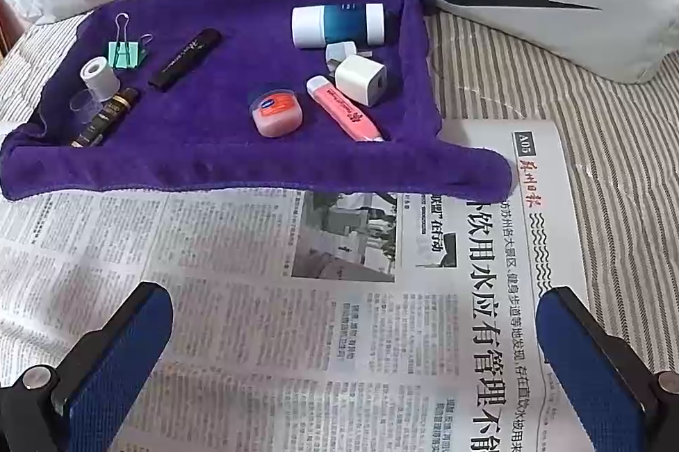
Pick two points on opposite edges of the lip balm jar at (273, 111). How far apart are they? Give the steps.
Real size: about 3.4 cm
Edges: (254, 120), (298, 101)
Size in the image = sqrt((298 - 254)^2 + (120 - 101)^2) = 48 px
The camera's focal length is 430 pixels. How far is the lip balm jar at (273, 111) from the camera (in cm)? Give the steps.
Distance = focal length * real size / size in the image = 430 * 3.4 / 48 = 30.5 cm
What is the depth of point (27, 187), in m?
0.282
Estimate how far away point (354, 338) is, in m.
0.216
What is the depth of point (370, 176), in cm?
26.0
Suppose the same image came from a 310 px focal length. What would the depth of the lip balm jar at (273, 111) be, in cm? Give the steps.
Distance = focal length * real size / size in the image = 310 * 3.4 / 48 = 22.0 cm
